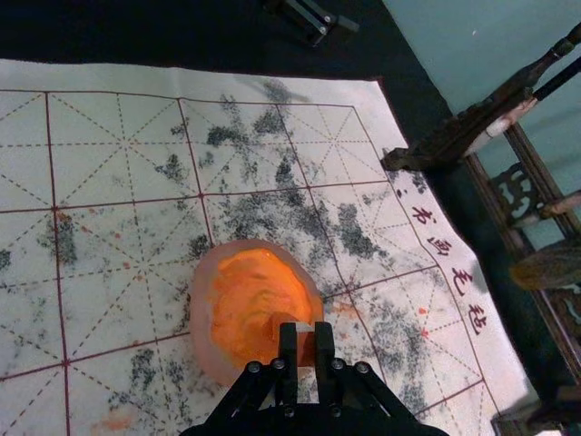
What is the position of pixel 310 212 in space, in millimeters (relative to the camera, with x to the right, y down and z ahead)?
(19, -5, 313)

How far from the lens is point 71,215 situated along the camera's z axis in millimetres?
237

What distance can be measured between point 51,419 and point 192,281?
0.10 meters

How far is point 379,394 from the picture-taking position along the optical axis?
0.394 feet

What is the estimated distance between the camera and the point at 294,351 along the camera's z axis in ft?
0.46

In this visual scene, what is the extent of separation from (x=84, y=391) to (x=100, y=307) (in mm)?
47

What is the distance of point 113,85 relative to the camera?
295 millimetres

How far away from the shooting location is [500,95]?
30.5 centimetres

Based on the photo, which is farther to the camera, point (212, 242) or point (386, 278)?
point (386, 278)

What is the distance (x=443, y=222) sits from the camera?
1.206 ft

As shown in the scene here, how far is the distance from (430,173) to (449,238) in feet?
0.27

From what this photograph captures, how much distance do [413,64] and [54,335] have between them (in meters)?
0.51

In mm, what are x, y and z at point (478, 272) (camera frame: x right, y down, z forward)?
(184, 52, 343)

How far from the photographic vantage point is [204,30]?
1.214 ft

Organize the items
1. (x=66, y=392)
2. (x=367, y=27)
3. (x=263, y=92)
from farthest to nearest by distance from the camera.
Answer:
1. (x=367, y=27)
2. (x=263, y=92)
3. (x=66, y=392)

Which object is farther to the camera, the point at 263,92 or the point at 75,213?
the point at 263,92

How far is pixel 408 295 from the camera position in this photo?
0.30m

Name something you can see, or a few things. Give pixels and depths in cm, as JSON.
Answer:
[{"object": "block", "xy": [306, 342], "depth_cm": 15.0}]
